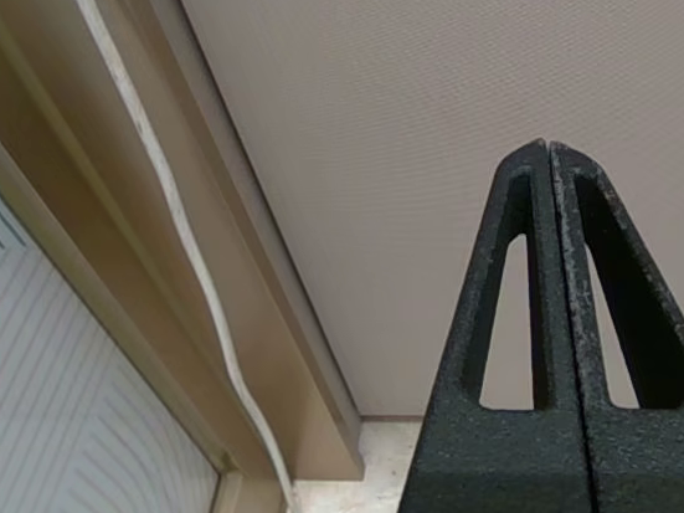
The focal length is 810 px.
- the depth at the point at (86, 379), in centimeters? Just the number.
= 53.5
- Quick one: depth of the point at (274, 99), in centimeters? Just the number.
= 50.2
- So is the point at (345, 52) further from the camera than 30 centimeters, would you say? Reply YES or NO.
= YES
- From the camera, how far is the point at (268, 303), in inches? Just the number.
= 24.3
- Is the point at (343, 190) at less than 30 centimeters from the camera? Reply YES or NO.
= NO
